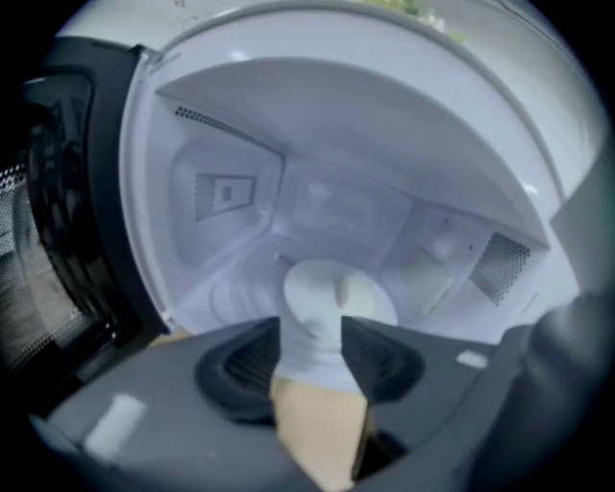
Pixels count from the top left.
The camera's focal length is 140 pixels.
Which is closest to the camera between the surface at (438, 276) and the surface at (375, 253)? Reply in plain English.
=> The surface at (438, 276), I think.
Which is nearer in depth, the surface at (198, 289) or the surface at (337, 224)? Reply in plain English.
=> Should be the surface at (198, 289).
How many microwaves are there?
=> One
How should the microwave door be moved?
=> Swing it gently on its hinge
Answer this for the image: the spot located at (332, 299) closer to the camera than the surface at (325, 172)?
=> Yes
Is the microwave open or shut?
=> The microwave is open.
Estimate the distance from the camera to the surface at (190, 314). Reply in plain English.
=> About 11.7 centimeters.
